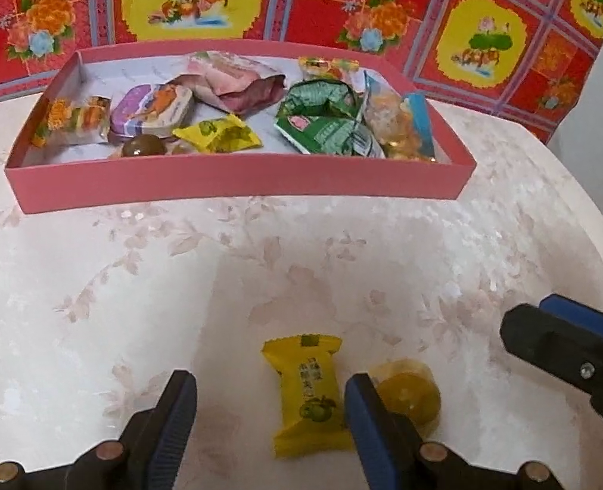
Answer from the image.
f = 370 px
Between the surface at (511,318) and the surface at (162,197), what's closest to the camera? In the depth comparison of the surface at (511,318) and the surface at (162,197), the closer one is the surface at (511,318).
